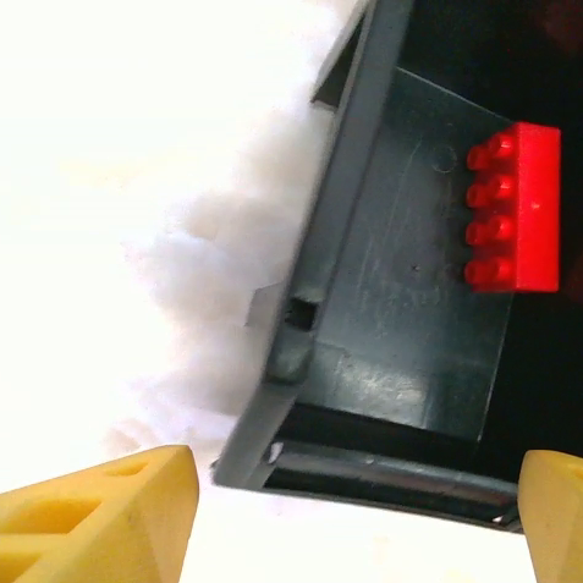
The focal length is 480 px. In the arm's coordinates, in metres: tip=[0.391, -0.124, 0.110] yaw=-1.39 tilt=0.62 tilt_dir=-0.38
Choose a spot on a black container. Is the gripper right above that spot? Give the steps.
Black container: at (407, 394)
Spot straight below the gripper: (269, 400)
Gap right in the picture ≈ 0.056 m
Gap up in the picture ≈ 0.001 m
Picture right, in the arm's axes = (cos(yaw), sin(yaw)) = (cos(-1.39), sin(-1.39)) = (0.180, -0.984)
Picture up, in the arm's axes = (-sin(yaw), cos(yaw)) = (0.984, 0.180)
Move = gap right * picture right + gap up * picture up = 0.056 * (0.180, -0.984) + 0.001 * (0.984, 0.180) = (0.011, -0.055) m
Target = tip + move = (0.391, -0.124) + (0.011, -0.055) = (0.402, -0.179) m
Distance to move = sqrt(0.011^2 + (-0.055)^2) = 0.056 m
Lined up (within 0.02 m)? 0.056 >= 0.02, so no
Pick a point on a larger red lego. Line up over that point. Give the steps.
Larger red lego: at (513, 192)
Spot straight below the gripper: (269, 400)
Gap right in the picture ≈ 0.085 m
Gap up in the picture ≈ 0.079 m
Picture right, in the arm's axes = (cos(yaw), sin(yaw)) = (cos(-1.39), sin(-1.39)) = (0.180, -0.984)
Picture up, in the arm's axes = (-sin(yaw), cos(yaw)) = (0.984, 0.180)
Move = gap right * picture right + gap up * picture up = 0.085 * (0.180, -0.984) + 0.079 * (0.984, 0.180) = (0.093, -0.069) m
Target = tip + move = (0.391, -0.124) + (0.093, -0.069) = (0.484, -0.193) m
Distance to move = sqrt(0.093^2 + (-0.069)^2) = 0.116 m
Already lined up (within 0.02 m)? 0.116 >= 0.02, so no
